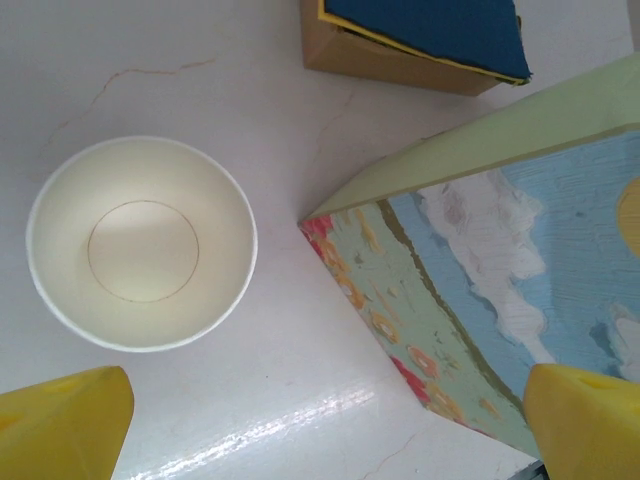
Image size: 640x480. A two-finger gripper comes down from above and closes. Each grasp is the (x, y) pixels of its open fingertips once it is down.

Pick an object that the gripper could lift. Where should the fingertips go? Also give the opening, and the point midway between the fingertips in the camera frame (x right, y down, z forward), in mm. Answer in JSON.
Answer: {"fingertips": [[56, 337], [255, 281]], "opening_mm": 90, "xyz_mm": [-73, 32, 185]}

